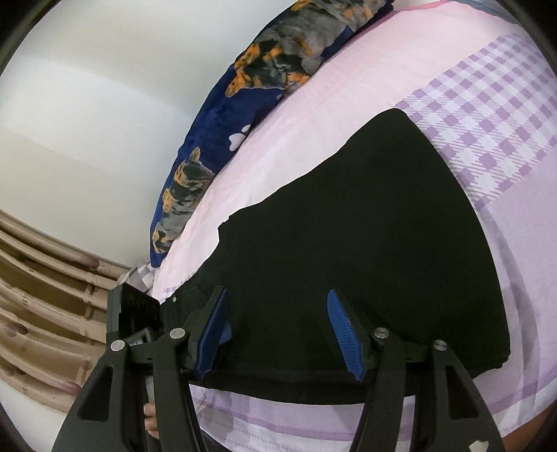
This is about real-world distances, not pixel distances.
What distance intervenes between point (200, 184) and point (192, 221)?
10.2cm

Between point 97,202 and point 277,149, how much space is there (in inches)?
32.07

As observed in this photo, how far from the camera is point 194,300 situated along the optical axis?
1.029 feet

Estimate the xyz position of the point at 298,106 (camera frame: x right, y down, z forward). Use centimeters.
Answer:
(3.6, -22.1, 32.1)

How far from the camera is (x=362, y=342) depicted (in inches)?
2.74

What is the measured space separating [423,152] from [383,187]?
4.3cm

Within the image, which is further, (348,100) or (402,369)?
(348,100)

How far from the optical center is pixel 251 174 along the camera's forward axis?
1.182ft

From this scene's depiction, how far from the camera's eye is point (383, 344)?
0.066 metres

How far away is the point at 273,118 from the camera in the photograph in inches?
14.81

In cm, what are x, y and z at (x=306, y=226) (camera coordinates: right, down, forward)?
(2.7, -0.8, 19.4)

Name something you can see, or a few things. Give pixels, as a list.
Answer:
- beige curtain (42,295)

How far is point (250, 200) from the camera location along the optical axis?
1.093ft

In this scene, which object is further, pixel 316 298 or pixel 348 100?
pixel 348 100

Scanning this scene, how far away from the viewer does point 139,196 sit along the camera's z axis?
2.253 feet

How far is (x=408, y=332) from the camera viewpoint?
0.099m

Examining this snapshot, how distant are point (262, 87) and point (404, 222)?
1.192 feet

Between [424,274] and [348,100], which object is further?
[348,100]
